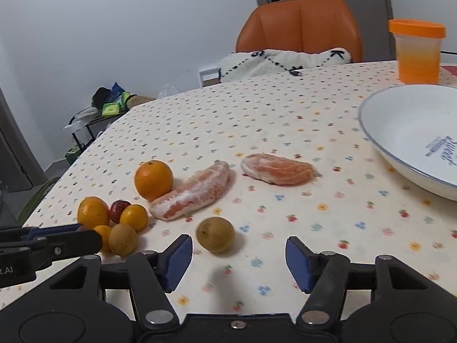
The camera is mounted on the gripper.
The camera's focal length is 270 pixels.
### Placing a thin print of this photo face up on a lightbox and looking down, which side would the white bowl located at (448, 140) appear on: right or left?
right

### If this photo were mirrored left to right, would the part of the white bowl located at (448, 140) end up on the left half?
yes

